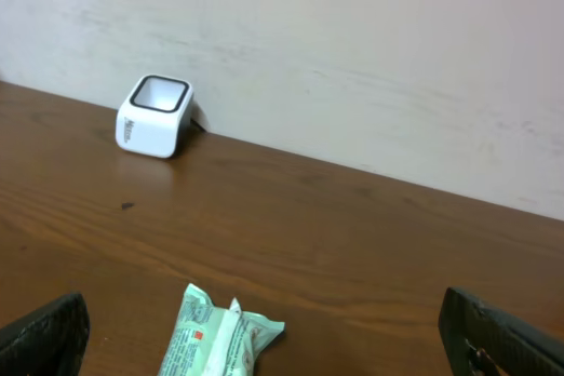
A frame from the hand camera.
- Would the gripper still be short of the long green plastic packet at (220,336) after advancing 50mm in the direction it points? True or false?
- True.
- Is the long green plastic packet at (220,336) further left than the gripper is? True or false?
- True.
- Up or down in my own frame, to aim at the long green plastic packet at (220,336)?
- Down.
